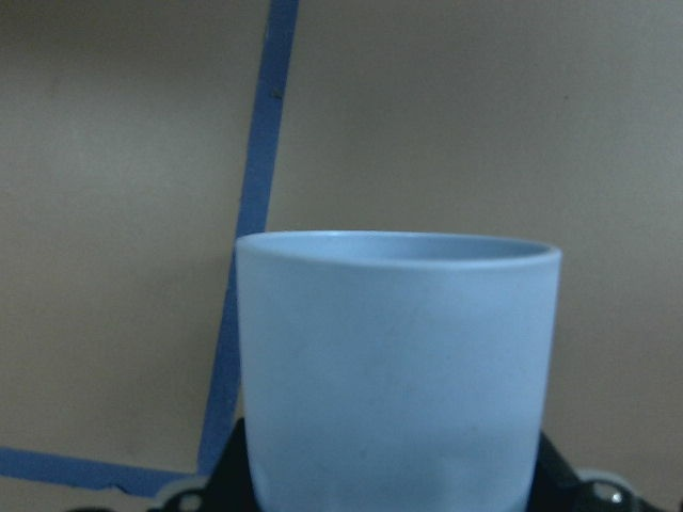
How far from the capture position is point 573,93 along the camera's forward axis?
7.23 inches

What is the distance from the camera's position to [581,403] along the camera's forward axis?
18.2 centimetres

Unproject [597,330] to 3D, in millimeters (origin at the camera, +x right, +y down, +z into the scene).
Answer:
(94, 27, 183)

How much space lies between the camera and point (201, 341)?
17.3 cm

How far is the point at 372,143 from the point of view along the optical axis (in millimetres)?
178

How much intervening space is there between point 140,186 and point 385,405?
0.391 feet

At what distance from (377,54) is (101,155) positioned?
103 millimetres

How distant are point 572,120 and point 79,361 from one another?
0.196 meters

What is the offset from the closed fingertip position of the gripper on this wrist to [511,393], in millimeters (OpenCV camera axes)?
(28, -26, -44)

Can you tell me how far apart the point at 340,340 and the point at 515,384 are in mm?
46

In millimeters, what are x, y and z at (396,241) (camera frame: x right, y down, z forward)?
(19, -6, 174)

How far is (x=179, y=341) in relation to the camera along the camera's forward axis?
0.565ft

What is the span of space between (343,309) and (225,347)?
3.40 inches

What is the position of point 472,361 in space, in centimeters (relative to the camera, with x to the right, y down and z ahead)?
(2.8, 2.2, 10.8)

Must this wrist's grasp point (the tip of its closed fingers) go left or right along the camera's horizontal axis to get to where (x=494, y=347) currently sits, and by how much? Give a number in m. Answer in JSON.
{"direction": "right", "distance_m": 0.022}

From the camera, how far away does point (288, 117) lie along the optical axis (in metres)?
0.176

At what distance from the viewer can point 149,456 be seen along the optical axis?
0.560ft

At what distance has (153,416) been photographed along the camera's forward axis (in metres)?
0.171

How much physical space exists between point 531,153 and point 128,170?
0.474ft

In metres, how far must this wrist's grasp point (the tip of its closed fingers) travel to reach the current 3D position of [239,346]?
0.057

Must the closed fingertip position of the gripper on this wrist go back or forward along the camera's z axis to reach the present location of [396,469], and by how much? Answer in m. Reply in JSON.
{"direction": "back", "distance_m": 0.056}

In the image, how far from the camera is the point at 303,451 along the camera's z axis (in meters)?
0.108
